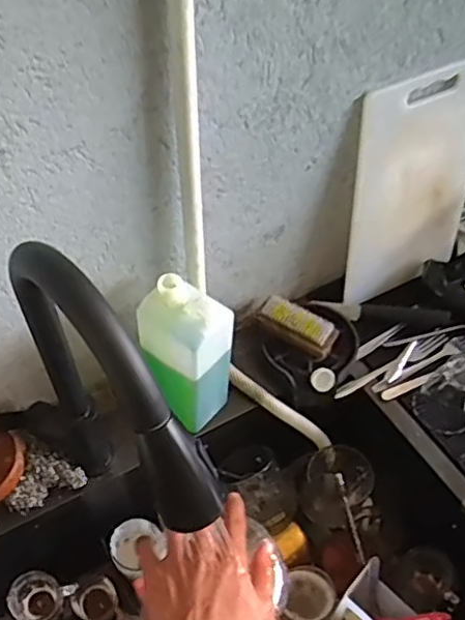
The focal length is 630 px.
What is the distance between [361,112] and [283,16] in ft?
0.592

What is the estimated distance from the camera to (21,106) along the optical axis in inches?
20.45

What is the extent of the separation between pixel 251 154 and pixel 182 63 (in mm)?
168

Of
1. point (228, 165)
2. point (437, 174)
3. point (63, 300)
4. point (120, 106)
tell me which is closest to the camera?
point (63, 300)

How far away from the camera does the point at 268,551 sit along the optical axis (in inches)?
21.30

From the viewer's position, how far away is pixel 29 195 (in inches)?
22.66

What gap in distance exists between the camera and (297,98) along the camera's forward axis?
689 millimetres

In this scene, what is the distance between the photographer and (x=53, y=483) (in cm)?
70.7

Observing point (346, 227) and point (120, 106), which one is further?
point (346, 227)

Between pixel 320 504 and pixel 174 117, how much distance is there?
528 millimetres

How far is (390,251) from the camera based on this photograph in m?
0.901

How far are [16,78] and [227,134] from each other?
228 mm

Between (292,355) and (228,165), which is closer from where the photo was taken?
(228,165)

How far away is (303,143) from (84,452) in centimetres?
43.0

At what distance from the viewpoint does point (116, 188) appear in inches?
24.78

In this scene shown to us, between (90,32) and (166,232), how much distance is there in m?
0.237

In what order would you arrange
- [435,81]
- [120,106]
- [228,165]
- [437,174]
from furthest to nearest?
1. [437,174]
2. [435,81]
3. [228,165]
4. [120,106]

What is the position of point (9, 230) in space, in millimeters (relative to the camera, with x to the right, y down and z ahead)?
(-207, -71, 586)

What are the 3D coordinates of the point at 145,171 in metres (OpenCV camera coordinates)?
(-0.087, -0.132, 0.638)

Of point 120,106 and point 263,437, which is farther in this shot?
point 263,437

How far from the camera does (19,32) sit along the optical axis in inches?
19.07

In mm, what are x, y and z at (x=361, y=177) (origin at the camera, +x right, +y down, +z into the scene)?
(155, -156, 809)

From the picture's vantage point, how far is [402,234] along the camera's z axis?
897 millimetres
